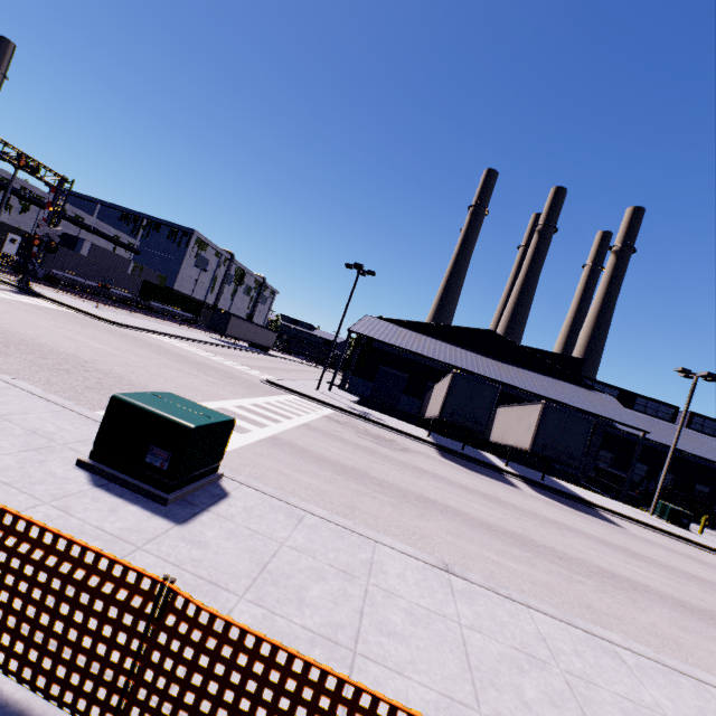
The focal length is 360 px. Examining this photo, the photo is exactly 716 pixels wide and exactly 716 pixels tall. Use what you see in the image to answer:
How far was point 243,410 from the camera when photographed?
13.3m

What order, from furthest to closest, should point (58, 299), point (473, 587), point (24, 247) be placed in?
point (24, 247) > point (58, 299) > point (473, 587)

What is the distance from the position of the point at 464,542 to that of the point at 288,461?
15.2ft

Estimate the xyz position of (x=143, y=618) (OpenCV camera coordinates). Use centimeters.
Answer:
(-129, 156, 215)

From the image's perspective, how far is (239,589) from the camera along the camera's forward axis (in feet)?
12.5

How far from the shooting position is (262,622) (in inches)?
136

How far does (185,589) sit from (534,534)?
1041 centimetres

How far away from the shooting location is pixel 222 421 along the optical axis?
5707 millimetres

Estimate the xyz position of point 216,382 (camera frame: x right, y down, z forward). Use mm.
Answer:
(-6757, 1148, 17094)

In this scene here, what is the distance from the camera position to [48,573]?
7.38 ft

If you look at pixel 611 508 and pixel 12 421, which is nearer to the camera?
pixel 12 421

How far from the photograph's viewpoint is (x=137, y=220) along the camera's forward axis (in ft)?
211

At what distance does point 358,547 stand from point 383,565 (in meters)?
0.47

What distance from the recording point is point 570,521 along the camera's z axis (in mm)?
14117

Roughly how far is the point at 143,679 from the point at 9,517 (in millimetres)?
2764

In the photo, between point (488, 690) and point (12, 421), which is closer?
point (488, 690)

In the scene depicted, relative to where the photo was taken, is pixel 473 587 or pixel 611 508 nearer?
pixel 473 587

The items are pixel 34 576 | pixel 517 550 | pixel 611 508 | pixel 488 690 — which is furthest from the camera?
pixel 611 508

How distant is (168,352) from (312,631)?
20637 mm

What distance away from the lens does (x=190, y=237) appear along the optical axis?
6216 cm

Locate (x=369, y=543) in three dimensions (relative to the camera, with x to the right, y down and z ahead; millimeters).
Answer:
(192, 3026, 5852)

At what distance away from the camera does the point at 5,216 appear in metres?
44.2

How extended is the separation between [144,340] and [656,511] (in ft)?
115
